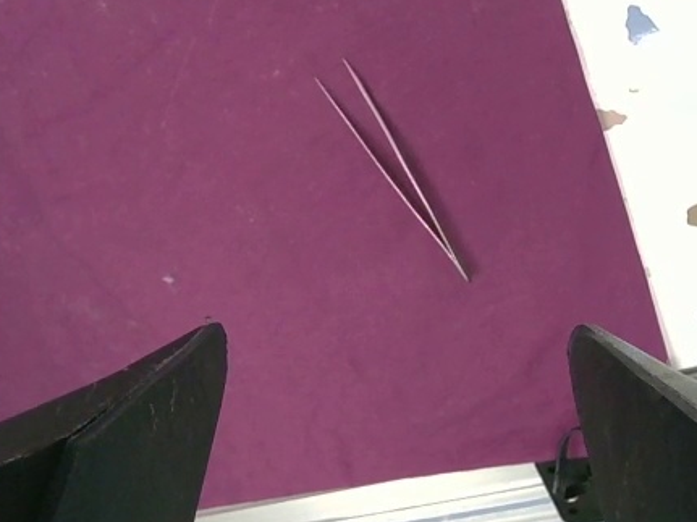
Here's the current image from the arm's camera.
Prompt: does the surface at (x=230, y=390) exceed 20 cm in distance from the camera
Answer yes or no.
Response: yes

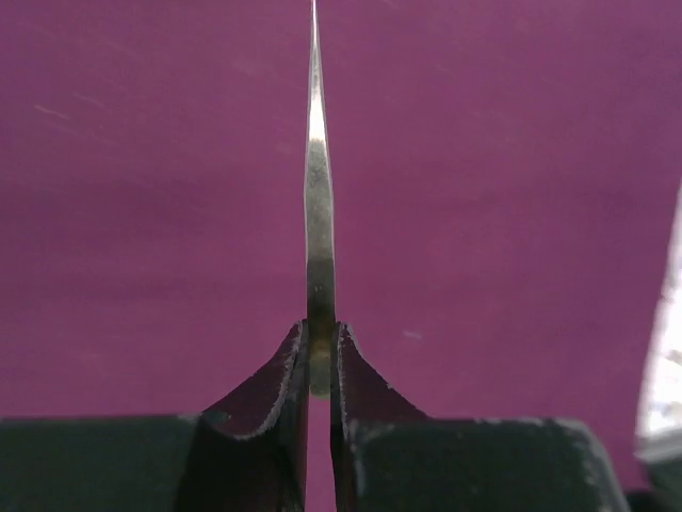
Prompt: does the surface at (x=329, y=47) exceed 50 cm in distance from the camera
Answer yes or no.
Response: no

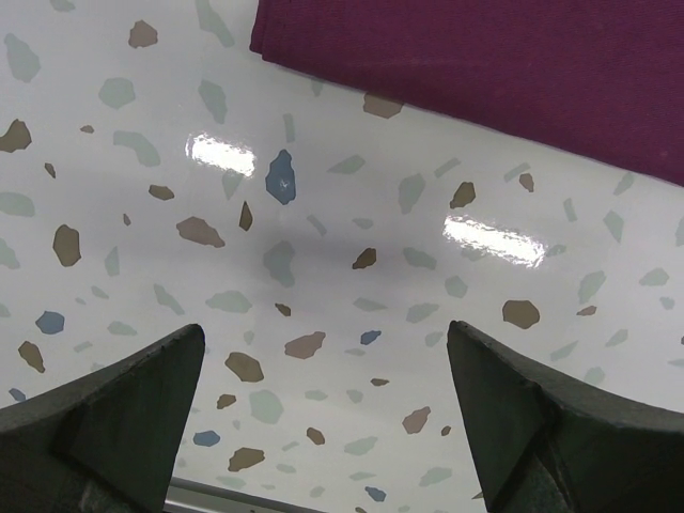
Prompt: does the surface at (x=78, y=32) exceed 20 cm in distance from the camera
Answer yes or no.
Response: no

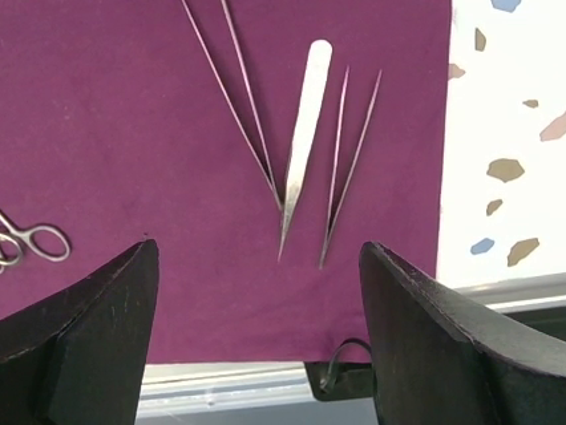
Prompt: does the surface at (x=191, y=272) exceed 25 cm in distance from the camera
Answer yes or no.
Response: yes

